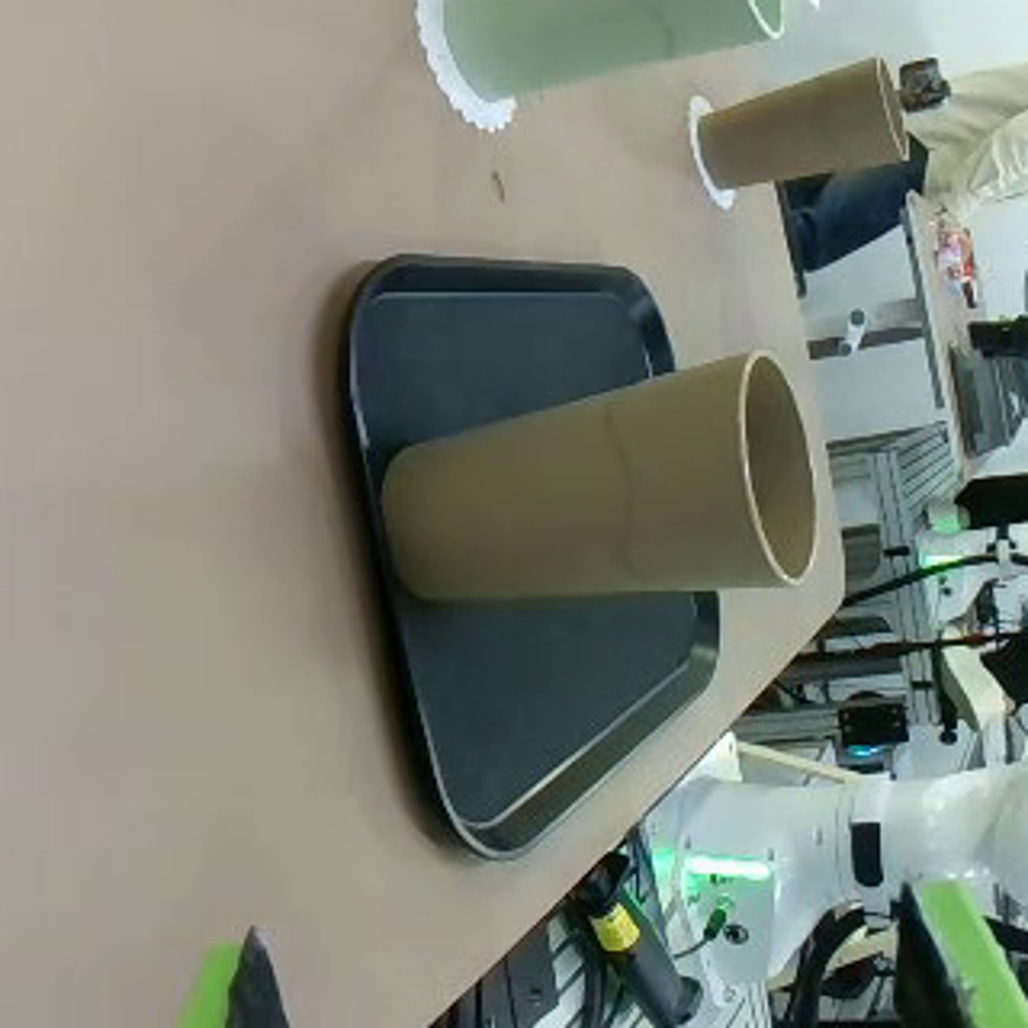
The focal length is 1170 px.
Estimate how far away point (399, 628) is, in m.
0.445
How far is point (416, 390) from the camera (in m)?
0.491
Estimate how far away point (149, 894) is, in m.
0.324
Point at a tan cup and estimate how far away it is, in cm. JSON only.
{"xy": [599, 480], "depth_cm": 40.7}
